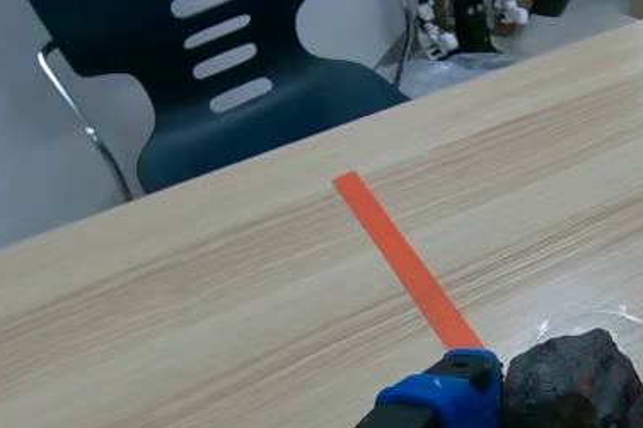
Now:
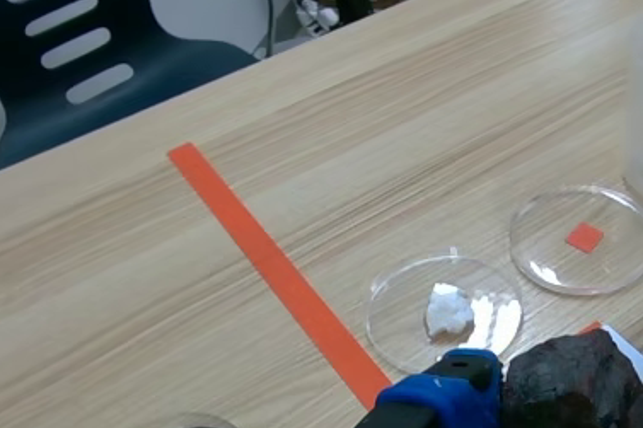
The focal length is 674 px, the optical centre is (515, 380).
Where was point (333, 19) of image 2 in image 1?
[452, 44]
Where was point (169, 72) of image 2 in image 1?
[308, 89]
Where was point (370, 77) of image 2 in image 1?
[530, 121]
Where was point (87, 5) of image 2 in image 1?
[241, 23]
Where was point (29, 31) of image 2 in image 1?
[187, 44]
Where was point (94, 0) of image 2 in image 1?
[247, 18]
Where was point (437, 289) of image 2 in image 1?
hidden
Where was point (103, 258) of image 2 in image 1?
[270, 279]
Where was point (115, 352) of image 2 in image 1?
[280, 374]
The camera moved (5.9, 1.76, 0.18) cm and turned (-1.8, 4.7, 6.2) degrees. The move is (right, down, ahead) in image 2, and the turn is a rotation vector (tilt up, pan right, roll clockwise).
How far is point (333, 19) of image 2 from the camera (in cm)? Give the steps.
In image 1: (452, 44)
Lens distortion: small
Without the rotation = (452, 44) rotated by (1.8, -4.7, -6.2) degrees = (356, 25)
Shift in x = 356 − 333 = 23 px
Pixels from centre = 356 − 515 = -159 px
Depth = (focal length × move right − pixels from centre × move ahead) / shift = (674 × 5.9 − (-159) × 0.18) / 23 = (3976.6 − (-28.62)) / 23 = 4005.22 / 23 = 174.1 cm
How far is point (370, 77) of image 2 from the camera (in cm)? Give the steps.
In image 1: (530, 121)
Lens distortion: small
Without the rotation = (530, 121) rotated by (1.8, -4.7, -6.2) degrees = (445, 98)
Shift in x = 445 − 370 = 75 px
Pixels from centre = 445 − 515 = -70 px
Depth = (focal length × move right − pixels from centre × move ahead) / shift = (674 × 5.9 − (-70) × 0.18) / 75 = (3976.6 − (-12.6)) / 75 = 3989.2 / 75 = 53.2 cm
